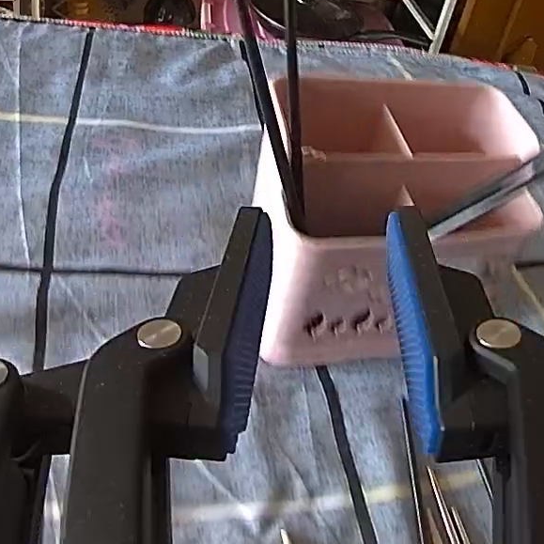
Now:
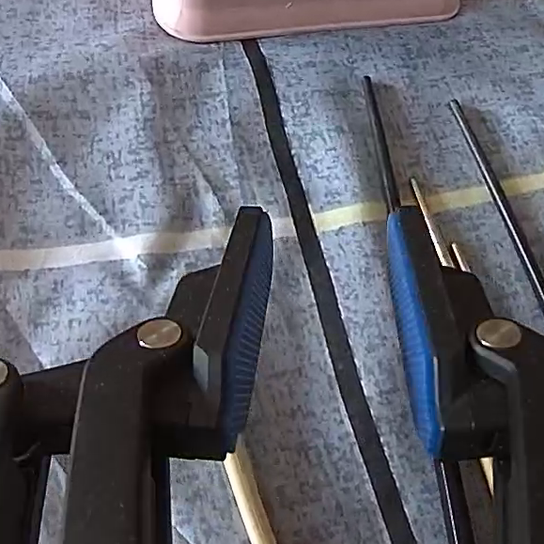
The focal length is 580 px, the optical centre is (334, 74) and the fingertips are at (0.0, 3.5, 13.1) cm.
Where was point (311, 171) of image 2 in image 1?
[363, 464]
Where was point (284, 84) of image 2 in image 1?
[346, 403]
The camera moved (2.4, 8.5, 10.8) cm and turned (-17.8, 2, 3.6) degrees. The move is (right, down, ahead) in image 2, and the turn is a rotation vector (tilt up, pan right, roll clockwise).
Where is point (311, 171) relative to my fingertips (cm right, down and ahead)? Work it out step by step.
Match in image 1: (363, 464)
Lens distortion: too large to triangulate
Estimated depth ≈ 20.3 cm
Right of the camera = (x - centre x) * depth / focal length = (311 - 334) * 20.3 / 580 = -0.8 cm
Down from the camera = (y - centre y) * depth / focal length = (171 - 74) * 20.3 / 580 = 3.4 cm
From the fingertips = (right, down, depth) - fingertips = (-0.8, 3.4, 20.3) - (0.0, 3.5, 13.1) = (-0.8, -0.1, 7.2) cm
Would closing now pinch that exact spot? no
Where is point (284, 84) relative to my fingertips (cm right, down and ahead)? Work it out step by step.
Match in image 1: (346, 403)
Lens distortion: too large to triangulate
Estimated depth ≈ 22.6 cm
Right of the camera = (x - centre x) * depth / focal length = (284 - 334) * 22.6 / 580 = -1.9 cm
Down from the camera = (y - centre y) * depth / focal length = (84 - 74) * 22.6 / 580 = 0.4 cm
From the fingertips = (right, down, depth) - fingertips = (-1.9, 0.4, 22.6) - (0.0, 3.5, 13.1) = (-1.9, -3.1, 9.5) cm
Would closing now pinch that exact spot? no
